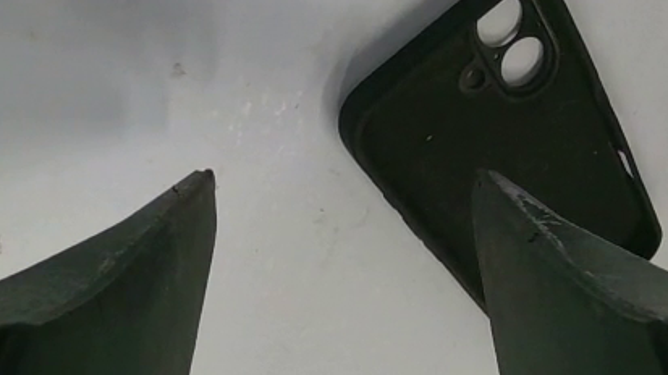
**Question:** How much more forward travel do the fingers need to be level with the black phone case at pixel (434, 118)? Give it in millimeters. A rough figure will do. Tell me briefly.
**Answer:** Looks like 33 mm.

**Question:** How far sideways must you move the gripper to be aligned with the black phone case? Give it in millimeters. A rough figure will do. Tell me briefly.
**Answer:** For the black phone case: 28 mm right.

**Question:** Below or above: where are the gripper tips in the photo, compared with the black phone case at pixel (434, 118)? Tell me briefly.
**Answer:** In the photo, the gripper tips are below the black phone case at pixel (434, 118).

